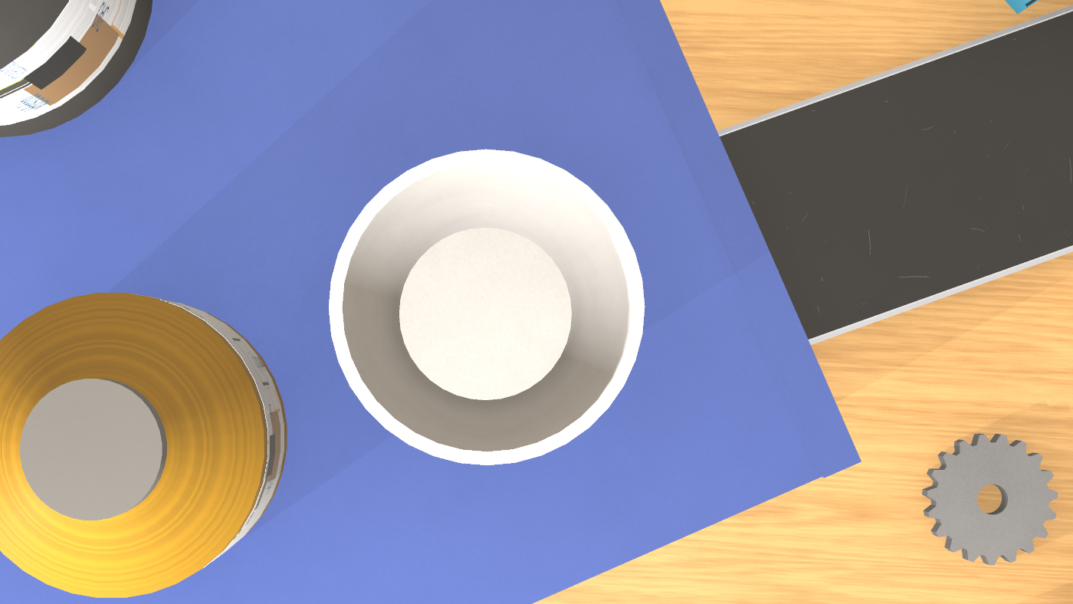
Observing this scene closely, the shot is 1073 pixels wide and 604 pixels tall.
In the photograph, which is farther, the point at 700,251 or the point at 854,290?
the point at 854,290

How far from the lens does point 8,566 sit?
0.93m

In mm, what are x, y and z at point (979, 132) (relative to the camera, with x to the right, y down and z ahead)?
(146, -55, 1221)

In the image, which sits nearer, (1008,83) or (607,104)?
(607,104)

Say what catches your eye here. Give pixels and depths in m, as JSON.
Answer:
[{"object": "gear", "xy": [1013, 510], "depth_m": 1.214}, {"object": "cup", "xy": [487, 306], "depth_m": 0.929}]

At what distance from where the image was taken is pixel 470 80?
36.76 inches

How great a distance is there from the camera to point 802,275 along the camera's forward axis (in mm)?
1220

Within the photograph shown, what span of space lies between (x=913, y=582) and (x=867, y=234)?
0.380 feet

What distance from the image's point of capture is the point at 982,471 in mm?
1214

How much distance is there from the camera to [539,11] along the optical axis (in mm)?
934

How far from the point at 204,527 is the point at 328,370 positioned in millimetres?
117

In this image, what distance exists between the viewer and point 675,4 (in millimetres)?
1229

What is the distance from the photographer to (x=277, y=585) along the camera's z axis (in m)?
0.93

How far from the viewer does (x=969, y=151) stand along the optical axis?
4.007 feet

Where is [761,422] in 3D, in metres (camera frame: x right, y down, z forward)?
(0.056, 0.030, 0.933)

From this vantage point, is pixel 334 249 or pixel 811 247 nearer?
pixel 334 249

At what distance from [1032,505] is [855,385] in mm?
70

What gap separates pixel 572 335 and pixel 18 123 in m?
0.15
